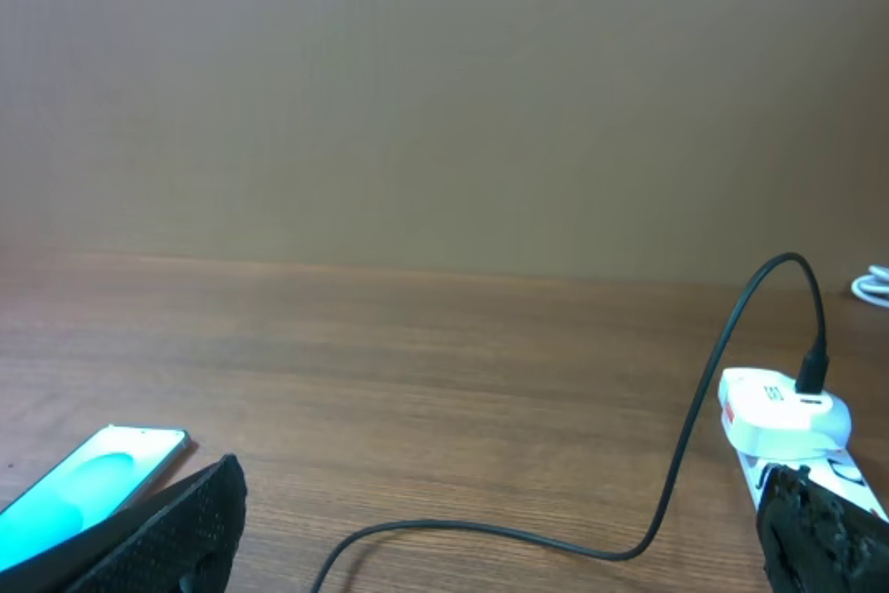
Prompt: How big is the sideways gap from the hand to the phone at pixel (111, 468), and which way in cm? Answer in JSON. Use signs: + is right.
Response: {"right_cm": -25.5}

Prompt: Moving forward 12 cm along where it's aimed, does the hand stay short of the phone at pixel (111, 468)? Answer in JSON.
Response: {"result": true}

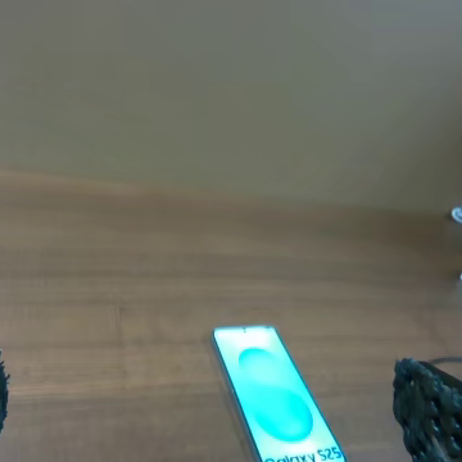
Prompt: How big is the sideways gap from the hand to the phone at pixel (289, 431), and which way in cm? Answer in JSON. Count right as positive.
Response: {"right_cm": 6.3}

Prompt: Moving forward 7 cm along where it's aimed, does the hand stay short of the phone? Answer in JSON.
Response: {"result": true}

